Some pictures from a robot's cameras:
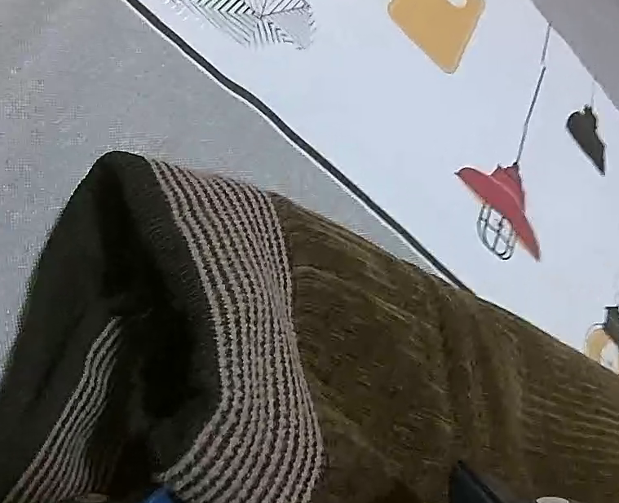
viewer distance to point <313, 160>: 11in
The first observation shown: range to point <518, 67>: 17in
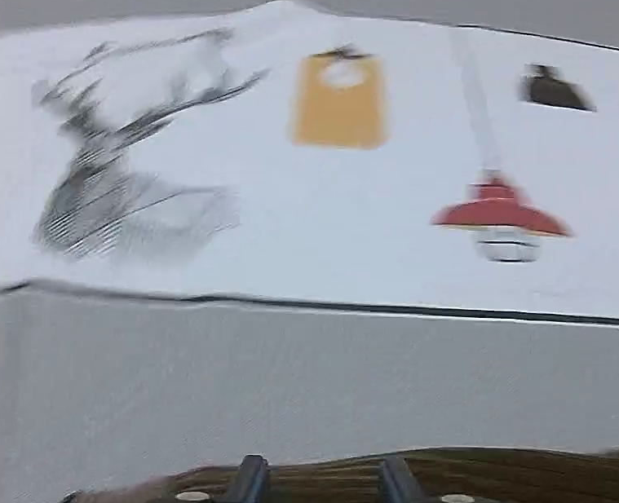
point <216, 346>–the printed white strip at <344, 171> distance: 6in
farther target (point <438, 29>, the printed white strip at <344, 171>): Point <438, 29>
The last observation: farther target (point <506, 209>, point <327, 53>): Point <327, 53>
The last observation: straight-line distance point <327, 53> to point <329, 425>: 13in
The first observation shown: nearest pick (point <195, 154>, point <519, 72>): Point <195, 154>
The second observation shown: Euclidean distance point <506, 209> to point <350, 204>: 4in
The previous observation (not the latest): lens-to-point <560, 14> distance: 21in
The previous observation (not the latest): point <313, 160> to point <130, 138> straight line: 4in
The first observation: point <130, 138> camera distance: 9in
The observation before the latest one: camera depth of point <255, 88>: 11in
